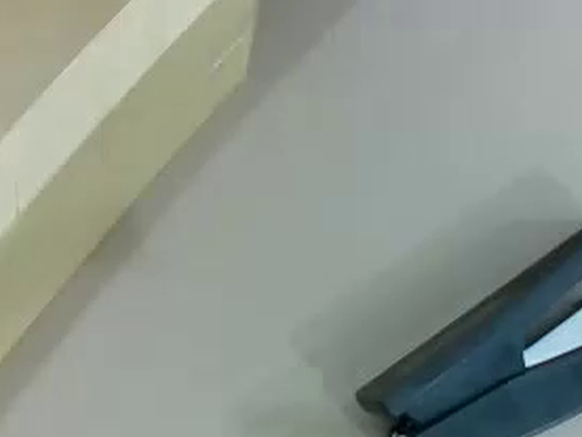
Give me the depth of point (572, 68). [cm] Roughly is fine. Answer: 30 cm
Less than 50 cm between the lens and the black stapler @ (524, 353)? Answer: Yes
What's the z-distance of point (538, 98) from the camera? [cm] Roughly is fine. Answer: 30 cm
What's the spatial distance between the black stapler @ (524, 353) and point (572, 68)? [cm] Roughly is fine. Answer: 13 cm
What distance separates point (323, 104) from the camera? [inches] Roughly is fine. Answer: 11 in
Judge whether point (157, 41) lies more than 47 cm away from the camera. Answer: No
